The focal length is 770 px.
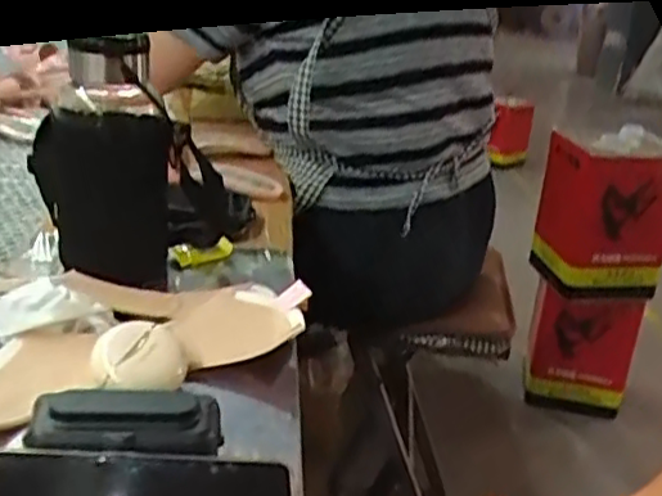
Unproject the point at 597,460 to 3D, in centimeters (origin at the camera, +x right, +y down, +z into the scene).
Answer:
(66.9, 53.5, 191.5)

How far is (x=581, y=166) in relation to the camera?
5.232 feet

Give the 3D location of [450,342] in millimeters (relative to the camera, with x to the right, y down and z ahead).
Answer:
(171, 135, 1094)

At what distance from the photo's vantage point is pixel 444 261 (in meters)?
1.040

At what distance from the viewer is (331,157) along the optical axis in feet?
2.944

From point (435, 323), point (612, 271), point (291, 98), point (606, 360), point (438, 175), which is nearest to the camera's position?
point (291, 98)

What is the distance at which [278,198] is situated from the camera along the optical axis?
88.2 centimetres

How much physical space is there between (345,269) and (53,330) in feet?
1.455

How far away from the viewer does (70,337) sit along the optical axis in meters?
0.546

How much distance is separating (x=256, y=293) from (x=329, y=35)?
366mm

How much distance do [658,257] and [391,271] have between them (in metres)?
0.977

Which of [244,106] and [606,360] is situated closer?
[244,106]

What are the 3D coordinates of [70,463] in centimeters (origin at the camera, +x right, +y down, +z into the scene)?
(-14.2, 11.7, 42.4)

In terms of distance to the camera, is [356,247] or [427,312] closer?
[356,247]

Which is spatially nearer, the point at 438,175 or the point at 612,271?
the point at 438,175

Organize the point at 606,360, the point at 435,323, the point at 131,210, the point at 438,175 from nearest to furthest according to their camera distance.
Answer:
the point at 131,210 → the point at 438,175 → the point at 435,323 → the point at 606,360

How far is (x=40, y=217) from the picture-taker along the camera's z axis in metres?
0.801

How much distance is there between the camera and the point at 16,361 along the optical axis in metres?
0.515

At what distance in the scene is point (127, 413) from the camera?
44.4cm

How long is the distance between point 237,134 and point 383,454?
2.531 feet

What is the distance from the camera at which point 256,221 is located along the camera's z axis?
2.662 feet

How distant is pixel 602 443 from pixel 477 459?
12.76 inches

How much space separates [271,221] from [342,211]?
0.101 meters
